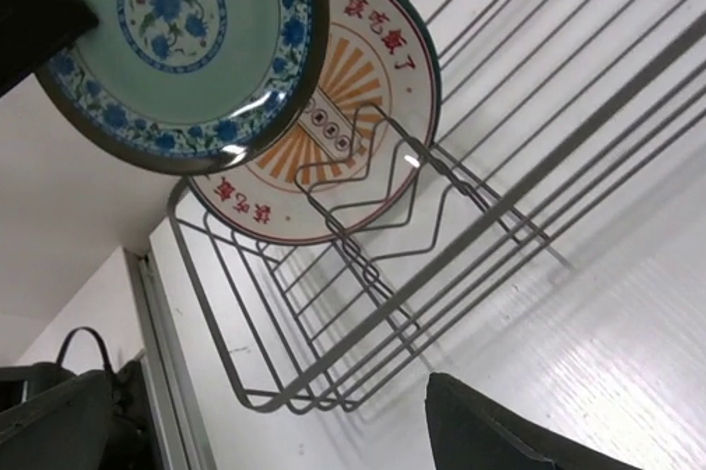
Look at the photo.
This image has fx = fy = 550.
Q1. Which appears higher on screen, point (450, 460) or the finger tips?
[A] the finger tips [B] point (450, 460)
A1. A

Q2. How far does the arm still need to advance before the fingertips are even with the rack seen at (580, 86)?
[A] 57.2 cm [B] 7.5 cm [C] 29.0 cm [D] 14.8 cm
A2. C

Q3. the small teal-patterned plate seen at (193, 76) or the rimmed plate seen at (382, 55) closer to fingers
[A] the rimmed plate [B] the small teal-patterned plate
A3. B

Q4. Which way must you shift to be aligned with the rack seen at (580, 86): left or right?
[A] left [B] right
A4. B

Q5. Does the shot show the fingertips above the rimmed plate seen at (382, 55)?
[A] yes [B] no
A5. B

